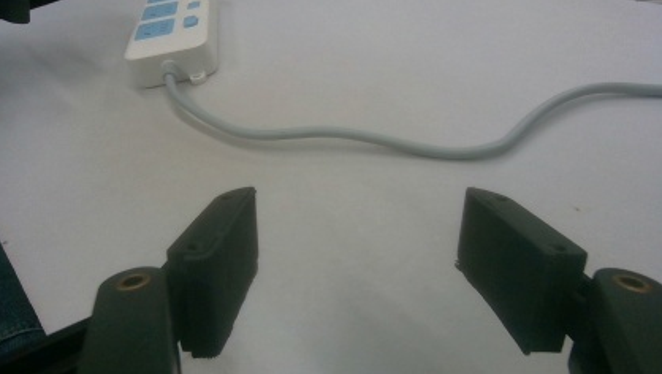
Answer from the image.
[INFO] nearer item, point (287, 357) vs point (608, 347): point (608, 347)
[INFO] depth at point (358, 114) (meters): 0.245
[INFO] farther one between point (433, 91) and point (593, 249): point (433, 91)
